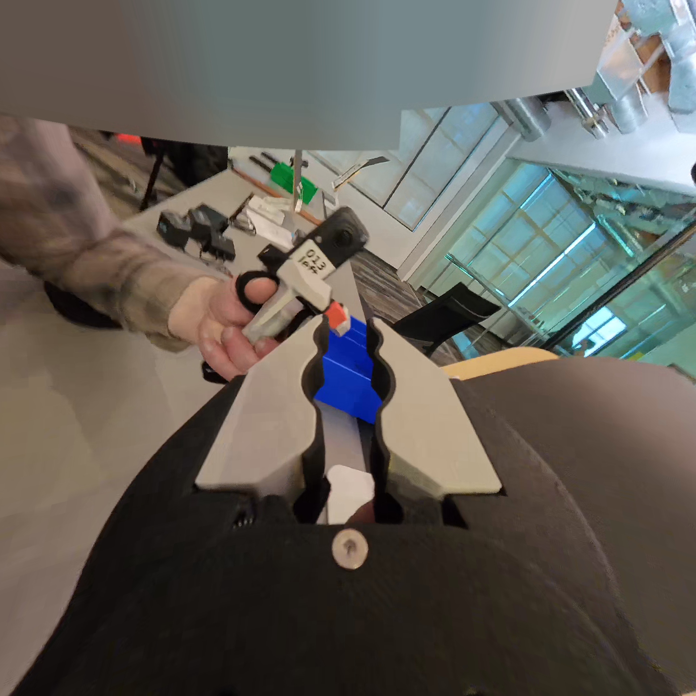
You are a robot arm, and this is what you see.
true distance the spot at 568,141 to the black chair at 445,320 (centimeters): 391.8
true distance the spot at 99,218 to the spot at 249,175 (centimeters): 152.8
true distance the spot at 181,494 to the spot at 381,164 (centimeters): 546.3
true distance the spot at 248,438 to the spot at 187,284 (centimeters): 29.6
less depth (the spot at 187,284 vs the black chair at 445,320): spot at 187,284
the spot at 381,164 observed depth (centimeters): 463.2
